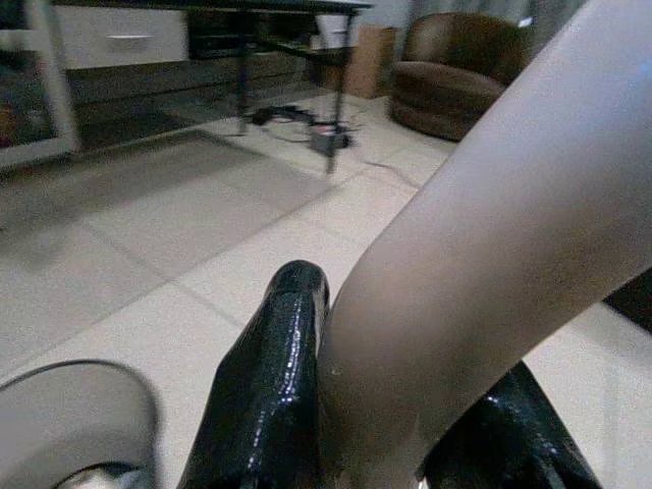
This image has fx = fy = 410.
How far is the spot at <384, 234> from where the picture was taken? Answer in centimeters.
6.2 cm
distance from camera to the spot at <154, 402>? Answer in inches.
21.4 in
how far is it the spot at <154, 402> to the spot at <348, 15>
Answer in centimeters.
122.3 cm
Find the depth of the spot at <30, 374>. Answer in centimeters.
54.2 cm
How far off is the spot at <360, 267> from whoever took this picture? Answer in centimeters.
6.1 cm
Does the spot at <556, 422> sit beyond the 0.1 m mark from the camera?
No
